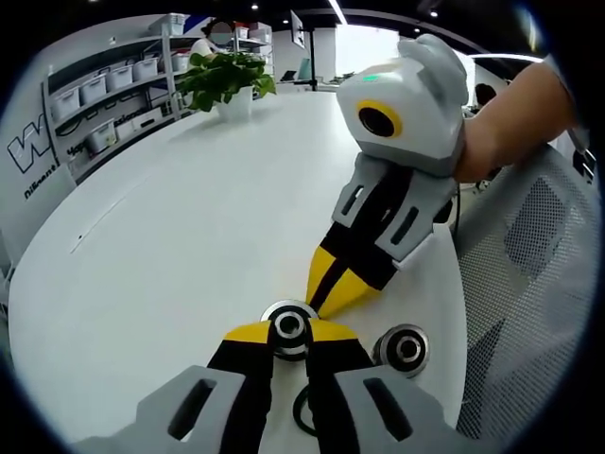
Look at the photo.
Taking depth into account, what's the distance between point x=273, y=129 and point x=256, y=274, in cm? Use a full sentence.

The estimated distance from point x=256, y=274 to point x=273, y=129 is 46.3cm.

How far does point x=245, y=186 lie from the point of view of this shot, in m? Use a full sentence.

Relative to the camera, point x=245, y=186 sits at a depth of 0.282m.

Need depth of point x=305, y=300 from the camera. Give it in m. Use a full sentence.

Along the camera's viewing axis, point x=305, y=300 is 0.145m out.

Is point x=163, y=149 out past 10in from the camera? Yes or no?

Yes.

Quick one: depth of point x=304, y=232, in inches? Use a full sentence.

The distance from the camera to point x=304, y=232 is 8.4in.

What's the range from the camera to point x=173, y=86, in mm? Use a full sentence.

The camera sees point x=173, y=86 at a depth of 1475mm.

